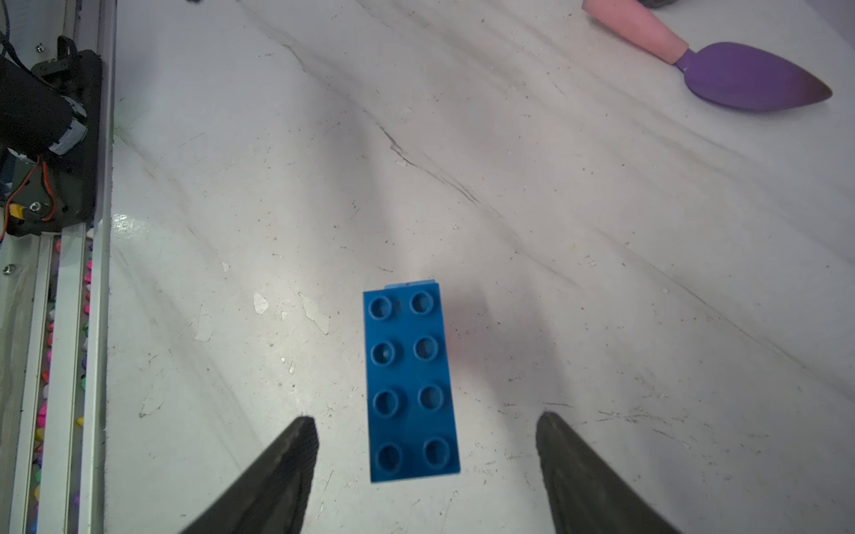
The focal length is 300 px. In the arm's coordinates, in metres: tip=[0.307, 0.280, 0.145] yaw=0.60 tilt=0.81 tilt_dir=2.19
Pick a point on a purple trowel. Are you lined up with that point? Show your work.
Purple trowel: pixel (740, 76)
Spot straight below the gripper: (424, 426)
Offset right in the picture ≈ 0.278 m
Offset up in the picture ≈ 0.254 m
Picture right, in the arm's axes = (cos(yaw), sin(yaw)) = (cos(0.60), sin(0.60)) = (0.825, 0.565)
Picture up, in the arm's axes = (-sin(yaw), cos(yaw)) = (-0.565, 0.825)
Move = offset right × picture right + offset up × picture up = 0.278 × (0.825, 0.565) + 0.254 × (-0.565, 0.825) = (0.086, 0.367) m
New position = tip + move = (0.307, 0.280) + (0.086, 0.367) = (0.393, 0.647) m
Distance to move = √(0.086² + 0.367²) = 0.377 m
Lined up (within 0.02 m)? 0.377 ≥ 0.02, so no
